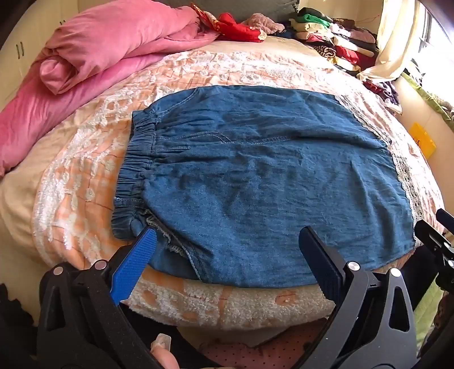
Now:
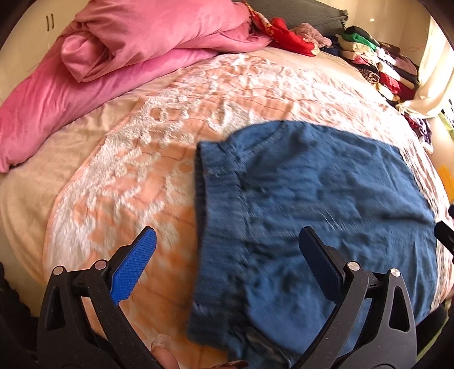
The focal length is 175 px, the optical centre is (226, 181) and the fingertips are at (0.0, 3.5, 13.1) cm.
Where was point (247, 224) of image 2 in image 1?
[152, 145]
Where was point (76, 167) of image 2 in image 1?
[57, 152]
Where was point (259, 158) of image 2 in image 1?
[171, 113]
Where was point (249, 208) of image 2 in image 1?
[156, 138]
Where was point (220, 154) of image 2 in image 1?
[144, 115]
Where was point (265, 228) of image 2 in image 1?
[165, 146]
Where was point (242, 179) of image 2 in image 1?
[157, 126]
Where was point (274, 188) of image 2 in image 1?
[176, 124]
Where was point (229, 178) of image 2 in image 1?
[148, 126]
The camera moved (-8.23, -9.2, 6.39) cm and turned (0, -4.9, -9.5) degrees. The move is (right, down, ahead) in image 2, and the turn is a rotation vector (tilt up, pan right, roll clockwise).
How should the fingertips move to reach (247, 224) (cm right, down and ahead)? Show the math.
Same point in image 1: (152, 145)
Lens distortion: small
Without the rotation = (152, 145) rotated by (0, 4.9, 9.5) degrees = (176, 136)
Parallax in y = 136 - 224 = -88 px
Pixels from centre = 136 - 181 = -45 px
Depth = (focal length · move down - pixels from centre · move ahead) / parallax = (175 · (-9.2) - (-45) · 6.39) / (-88) = (-1610 - (-287.55)) / (-88) = -1322.45 / (-88) = 15.0 cm
Right of the camera ≈ 1.8 cm
Down from the camera ≈ 3.9 cm
From the fingertips = (right, down, depth) - fingertips = (1.8, 3.9, 15.0) - (0.0, 3.5, 13.1) = (1.8, 0.4, 1.9) cm
Between the fingers? no
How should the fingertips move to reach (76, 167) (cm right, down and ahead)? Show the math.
Same point in image 1: (57, 152)
Lens distortion: too large to triangulate
Depth ≈ 19.3 cm
Right of the camera ≈ -22.7 cm
Down from the camera ≈ -2.1 cm
From the fingertips = (right, down, depth) - fingertips = (-22.7, -2.1, 19.3) - (0.0, 3.5, 13.1) = (-22.7, -5.6, 6.2) cm
Between the fingers? no
